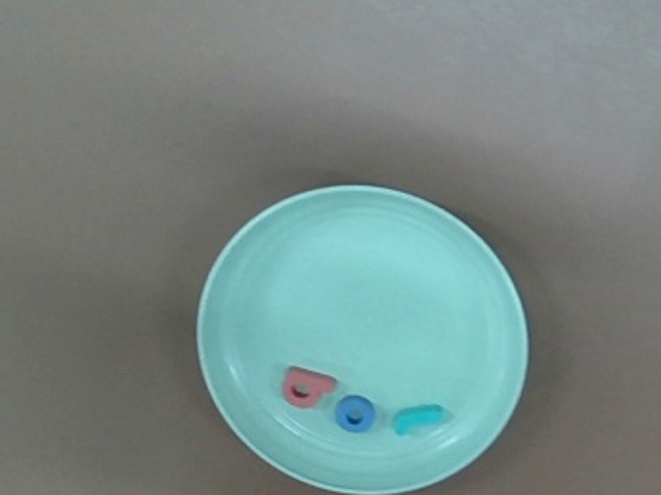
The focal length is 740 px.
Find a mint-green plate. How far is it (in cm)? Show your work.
Position in the image: (363, 287)
Edge pixels: (197, 340), (526, 340)
Size in the image = 526 - 197 = 329 px
Actual size: about 19.8 cm
Depth = focal length * actual size / size in the image = 740 * 19.8 / 329 = 44.5 cm
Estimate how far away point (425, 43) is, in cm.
40.4
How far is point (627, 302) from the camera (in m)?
0.447
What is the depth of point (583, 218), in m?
0.431
